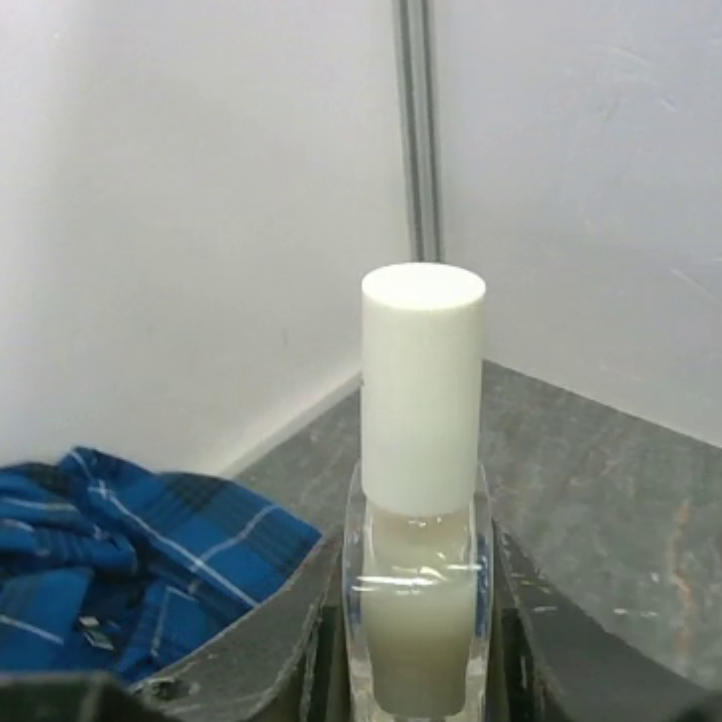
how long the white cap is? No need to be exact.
33 mm
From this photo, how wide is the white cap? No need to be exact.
15 mm
